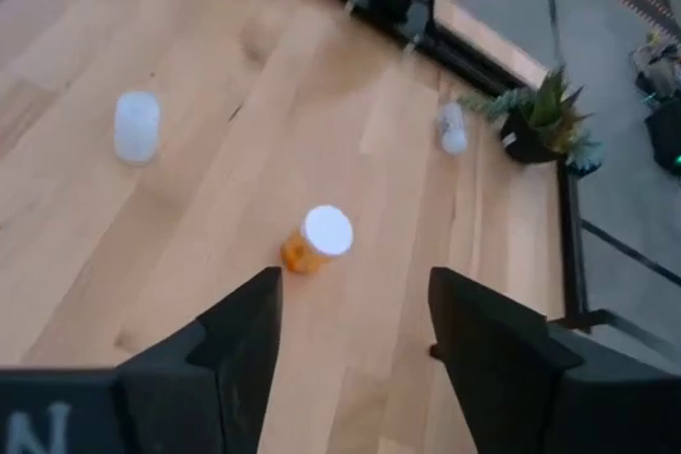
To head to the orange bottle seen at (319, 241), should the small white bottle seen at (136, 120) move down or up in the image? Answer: Down
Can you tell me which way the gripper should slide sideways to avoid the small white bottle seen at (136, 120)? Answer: Right
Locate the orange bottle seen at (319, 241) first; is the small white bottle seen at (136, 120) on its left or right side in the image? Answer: Left
